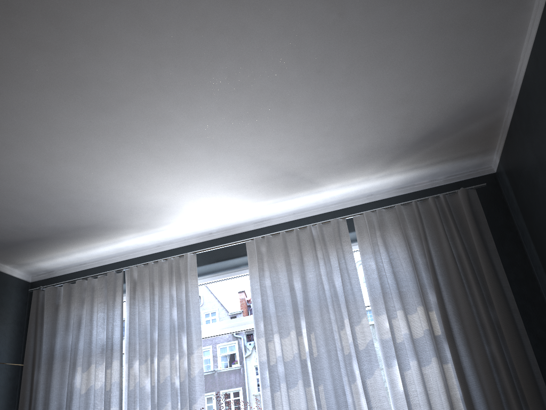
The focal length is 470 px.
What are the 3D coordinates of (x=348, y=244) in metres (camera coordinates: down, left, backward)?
(0.24, -0.58, -3.64)

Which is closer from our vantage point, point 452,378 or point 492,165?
point 452,378

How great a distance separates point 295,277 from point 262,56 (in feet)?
5.96

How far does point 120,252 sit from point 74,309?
616 millimetres

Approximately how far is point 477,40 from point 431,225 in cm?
144

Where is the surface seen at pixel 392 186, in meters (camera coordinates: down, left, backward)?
(-0.21, -0.97, -3.84)

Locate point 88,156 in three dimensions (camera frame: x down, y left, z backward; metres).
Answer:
(-0.35, 1.16, -2.97)

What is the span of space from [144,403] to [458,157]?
118 inches

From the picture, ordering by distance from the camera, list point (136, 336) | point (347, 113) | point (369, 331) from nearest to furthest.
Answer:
point (347, 113) → point (369, 331) → point (136, 336)

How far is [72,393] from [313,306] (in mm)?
2075

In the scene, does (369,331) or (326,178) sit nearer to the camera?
(369,331)

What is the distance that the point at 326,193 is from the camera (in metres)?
3.80

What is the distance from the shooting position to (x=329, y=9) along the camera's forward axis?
219 cm

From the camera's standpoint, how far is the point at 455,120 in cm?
312

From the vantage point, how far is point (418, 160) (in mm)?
3529

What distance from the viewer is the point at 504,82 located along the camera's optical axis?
2832 mm

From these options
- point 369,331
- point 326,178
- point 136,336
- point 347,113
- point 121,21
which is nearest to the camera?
point 121,21

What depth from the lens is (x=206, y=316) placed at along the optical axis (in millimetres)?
4142

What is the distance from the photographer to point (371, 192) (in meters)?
3.89

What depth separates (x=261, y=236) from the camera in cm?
386

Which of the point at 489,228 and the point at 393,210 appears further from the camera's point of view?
the point at 393,210

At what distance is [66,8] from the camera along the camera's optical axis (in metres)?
2.02

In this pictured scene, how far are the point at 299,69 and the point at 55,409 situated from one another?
3222 mm
